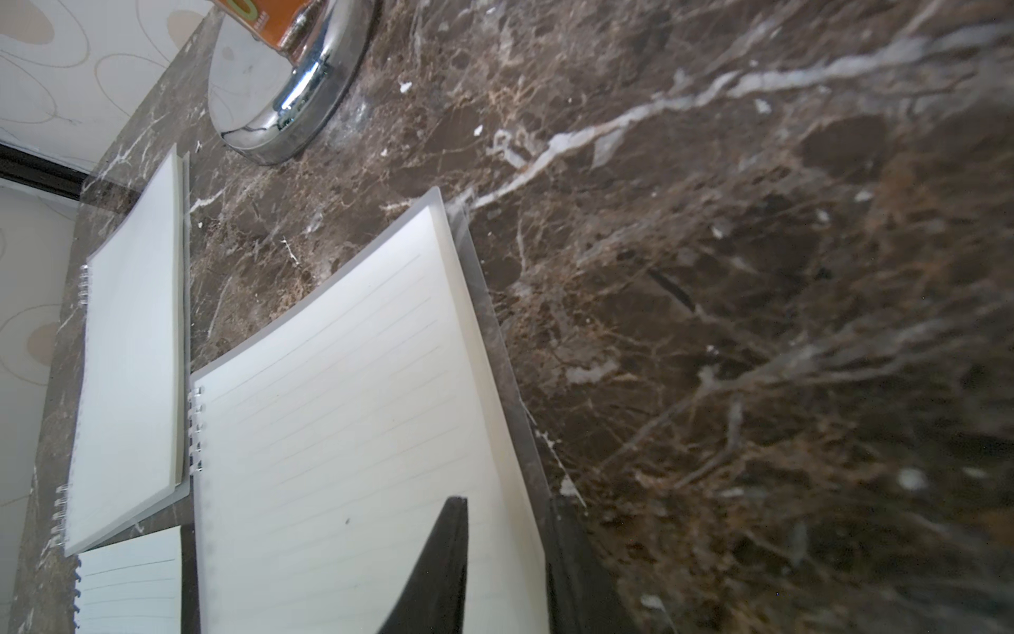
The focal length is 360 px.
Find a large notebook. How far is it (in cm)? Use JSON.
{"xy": [128, 463], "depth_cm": 24.8}
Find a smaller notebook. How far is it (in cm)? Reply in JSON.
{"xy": [128, 586], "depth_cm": 22.6}
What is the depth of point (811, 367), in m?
0.082
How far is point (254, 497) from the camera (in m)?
0.177
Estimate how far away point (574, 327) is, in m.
0.111
